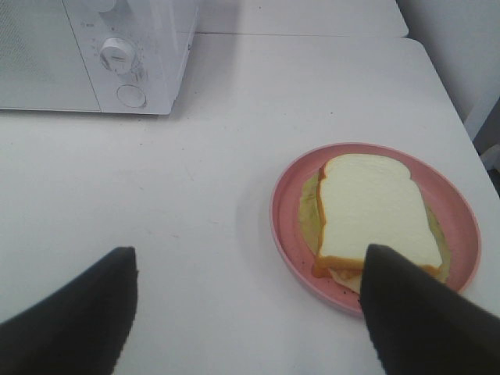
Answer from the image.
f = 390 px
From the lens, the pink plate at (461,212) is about 407 millimetres away.
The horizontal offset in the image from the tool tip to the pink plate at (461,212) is 223 millimetres to the right.
